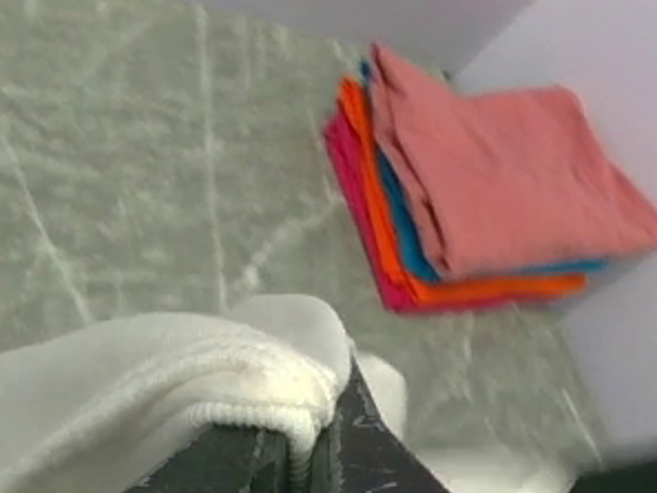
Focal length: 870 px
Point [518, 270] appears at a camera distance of 0.735 m.
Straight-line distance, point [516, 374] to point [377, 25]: 0.376 m.
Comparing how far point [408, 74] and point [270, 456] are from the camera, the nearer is point [270, 456].
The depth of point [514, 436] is 0.735 m.
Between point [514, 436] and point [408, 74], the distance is 0.325 m.
